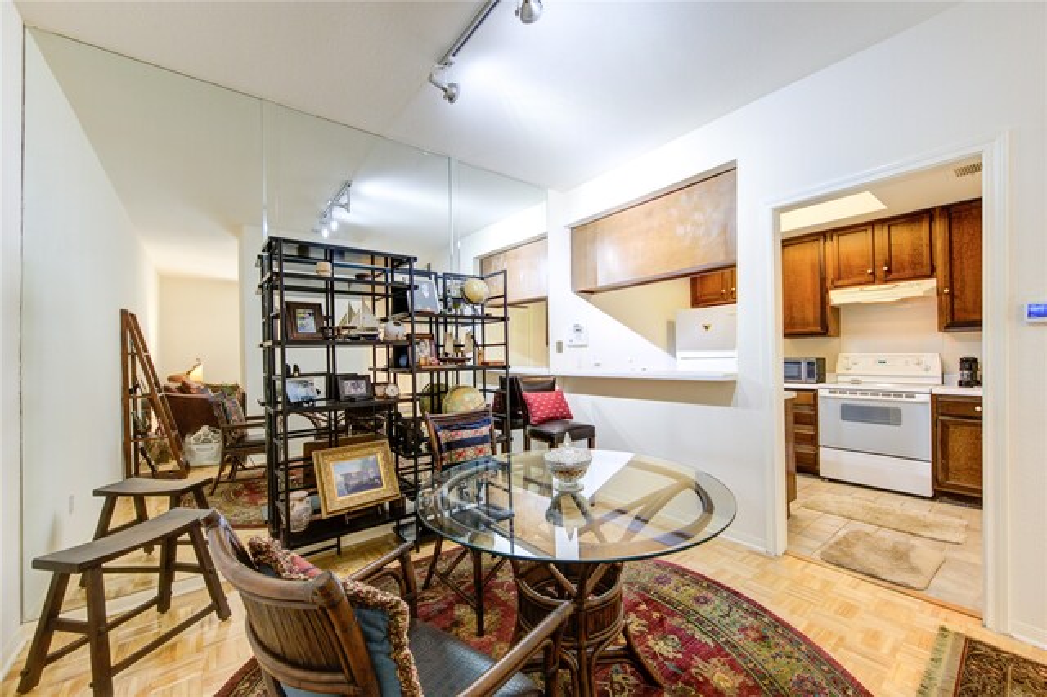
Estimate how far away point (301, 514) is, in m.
2.330
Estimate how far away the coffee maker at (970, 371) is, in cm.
345.5
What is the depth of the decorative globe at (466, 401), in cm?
293.6
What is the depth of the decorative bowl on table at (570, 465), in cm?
181.8
